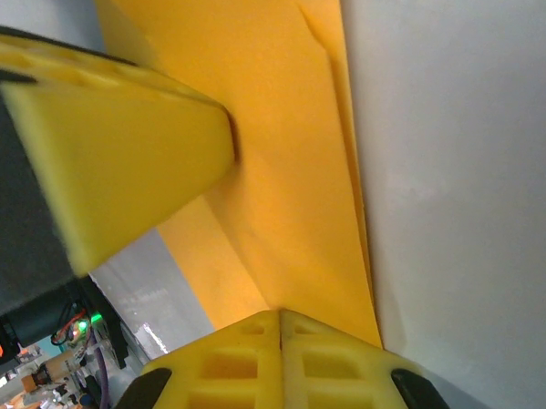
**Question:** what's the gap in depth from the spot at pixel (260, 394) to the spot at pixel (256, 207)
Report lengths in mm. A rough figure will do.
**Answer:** 27

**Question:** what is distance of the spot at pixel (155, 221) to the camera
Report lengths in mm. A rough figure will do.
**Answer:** 71

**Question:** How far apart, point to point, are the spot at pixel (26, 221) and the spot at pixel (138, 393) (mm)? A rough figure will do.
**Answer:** 34

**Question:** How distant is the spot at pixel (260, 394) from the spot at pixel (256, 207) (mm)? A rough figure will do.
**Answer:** 40

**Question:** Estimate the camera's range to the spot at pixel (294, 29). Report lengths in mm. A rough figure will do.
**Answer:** 57

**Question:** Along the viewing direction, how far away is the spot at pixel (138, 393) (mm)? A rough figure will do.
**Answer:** 57

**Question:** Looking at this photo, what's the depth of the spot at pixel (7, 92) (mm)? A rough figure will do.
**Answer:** 52

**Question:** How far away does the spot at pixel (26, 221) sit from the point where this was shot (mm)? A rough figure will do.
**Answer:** 60

